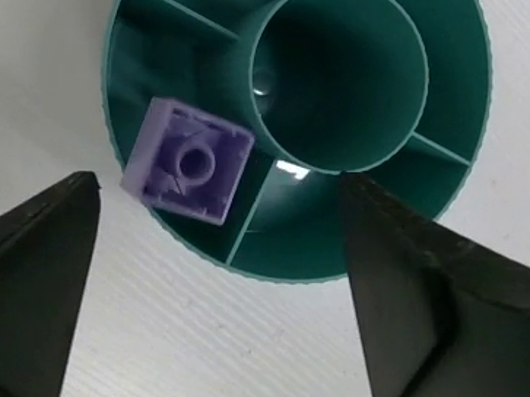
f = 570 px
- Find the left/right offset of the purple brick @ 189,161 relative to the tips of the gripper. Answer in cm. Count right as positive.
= -1.1
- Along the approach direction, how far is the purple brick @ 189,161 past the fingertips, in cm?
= 3.3
